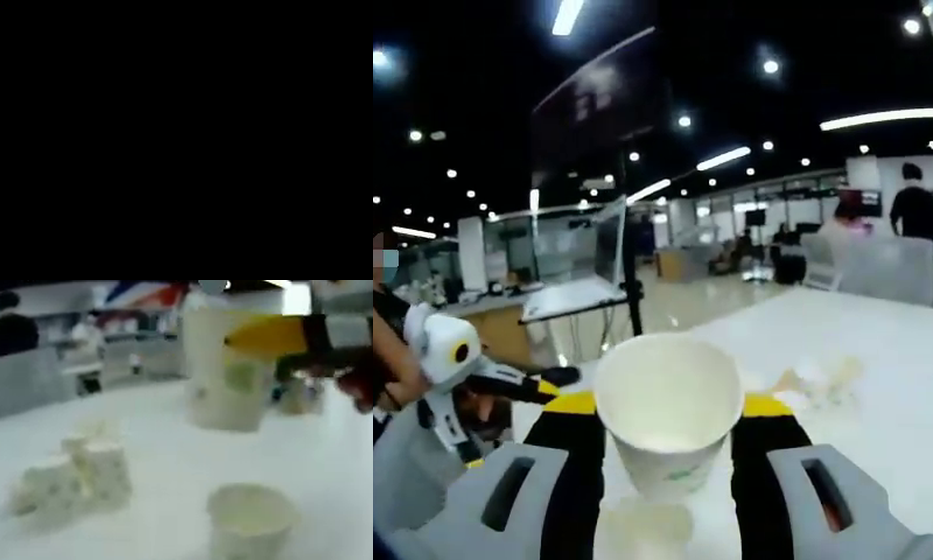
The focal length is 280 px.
From the camera, how far is the worktop at 150,483? I need it in metres.

0.410 m

Camera distance of the spot at pixel 28,310? I need it in metres.

4.228 m

Is the upright cup at 251,541 out past 0.13 m from the camera? Answer yes or no.

Yes

